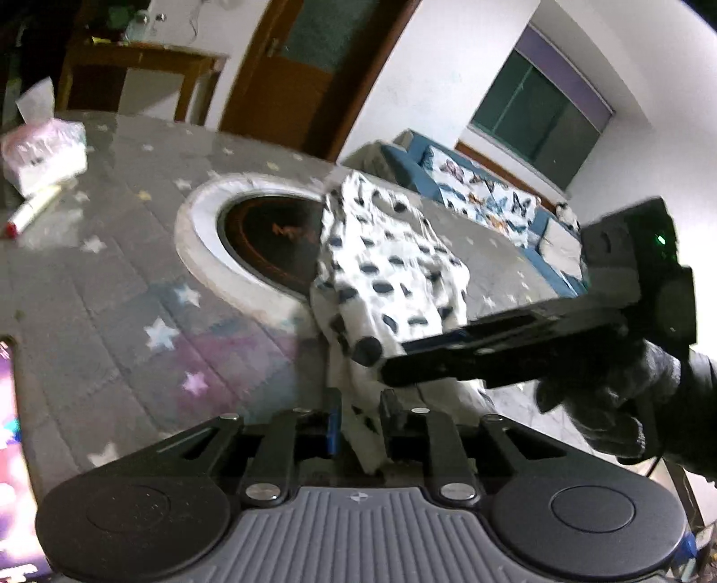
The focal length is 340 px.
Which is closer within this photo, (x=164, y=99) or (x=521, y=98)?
(x=164, y=99)

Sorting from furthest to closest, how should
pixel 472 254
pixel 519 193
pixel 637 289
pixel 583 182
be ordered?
pixel 583 182
pixel 519 193
pixel 472 254
pixel 637 289

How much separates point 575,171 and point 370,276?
4.146m

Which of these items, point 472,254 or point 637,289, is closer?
point 637,289

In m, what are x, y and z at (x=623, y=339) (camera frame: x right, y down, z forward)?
(0.137, 0.012, 0.134)

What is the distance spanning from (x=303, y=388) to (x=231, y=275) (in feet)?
0.390

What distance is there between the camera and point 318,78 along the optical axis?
191.4 cm

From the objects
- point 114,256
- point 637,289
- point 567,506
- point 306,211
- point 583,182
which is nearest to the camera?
point 567,506

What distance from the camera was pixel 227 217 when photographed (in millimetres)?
329

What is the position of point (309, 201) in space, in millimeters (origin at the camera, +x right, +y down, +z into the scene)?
(-71, -162, 447)

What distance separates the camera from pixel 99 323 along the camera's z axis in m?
0.167

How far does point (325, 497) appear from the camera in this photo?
6.0 centimetres

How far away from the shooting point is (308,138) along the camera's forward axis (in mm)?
2215

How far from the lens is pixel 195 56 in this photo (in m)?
0.959

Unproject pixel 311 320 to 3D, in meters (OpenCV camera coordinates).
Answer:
(-0.039, 0.003, 0.265)

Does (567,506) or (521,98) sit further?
(521,98)

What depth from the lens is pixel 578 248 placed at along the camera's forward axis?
2.732m

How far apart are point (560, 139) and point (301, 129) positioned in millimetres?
2801

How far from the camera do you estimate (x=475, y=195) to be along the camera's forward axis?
2.248m

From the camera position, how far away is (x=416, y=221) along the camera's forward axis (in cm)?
49.1

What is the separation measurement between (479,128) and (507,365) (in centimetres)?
335.5

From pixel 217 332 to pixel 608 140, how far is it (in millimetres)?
4380

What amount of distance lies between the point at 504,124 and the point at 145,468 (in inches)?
143.59
